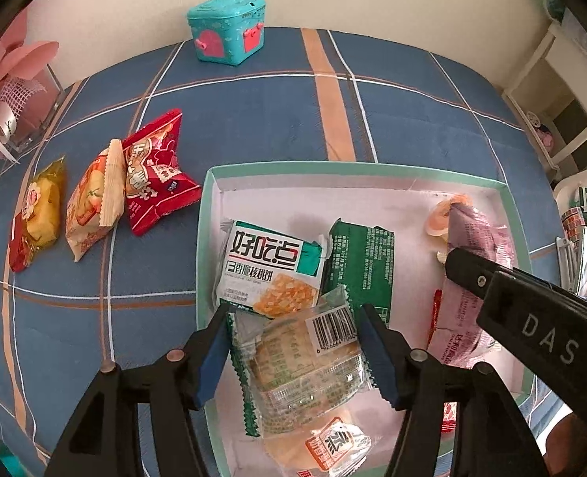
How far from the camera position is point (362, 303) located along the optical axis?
0.445ft

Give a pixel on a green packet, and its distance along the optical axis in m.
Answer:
[362,259], 0.143 m

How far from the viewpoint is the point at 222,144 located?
0.634 ft

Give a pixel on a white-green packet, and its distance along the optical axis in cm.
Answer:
(267,266), 14.0 cm

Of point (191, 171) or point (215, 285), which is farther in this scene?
point (191, 171)

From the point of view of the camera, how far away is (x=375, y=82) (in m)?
0.24

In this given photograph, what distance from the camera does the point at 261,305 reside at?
0.13 metres

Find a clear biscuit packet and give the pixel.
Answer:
(307, 361)

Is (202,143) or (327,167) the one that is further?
(202,143)

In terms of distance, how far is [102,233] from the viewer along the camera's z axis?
5.96 inches

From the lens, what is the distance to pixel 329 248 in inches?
5.78

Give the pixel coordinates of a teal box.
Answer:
[229, 30]

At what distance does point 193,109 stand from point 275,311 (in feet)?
0.68

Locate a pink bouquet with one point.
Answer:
(12, 93)

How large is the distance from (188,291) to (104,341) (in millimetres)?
93

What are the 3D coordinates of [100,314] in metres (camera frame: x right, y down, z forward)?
(-0.158, 0.061, 0.145)

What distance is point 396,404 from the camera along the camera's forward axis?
0.06 meters

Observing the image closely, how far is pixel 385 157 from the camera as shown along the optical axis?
202mm

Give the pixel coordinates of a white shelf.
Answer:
(564,104)

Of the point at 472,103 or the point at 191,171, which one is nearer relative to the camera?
the point at 191,171

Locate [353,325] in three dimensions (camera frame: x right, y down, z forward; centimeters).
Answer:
(2.8, 4.0, 10.6)

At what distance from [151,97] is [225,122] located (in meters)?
0.12

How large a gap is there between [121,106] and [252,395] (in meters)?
0.32
